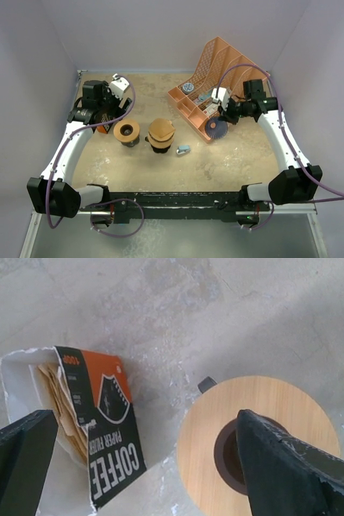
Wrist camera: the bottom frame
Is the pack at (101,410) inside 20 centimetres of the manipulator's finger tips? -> yes
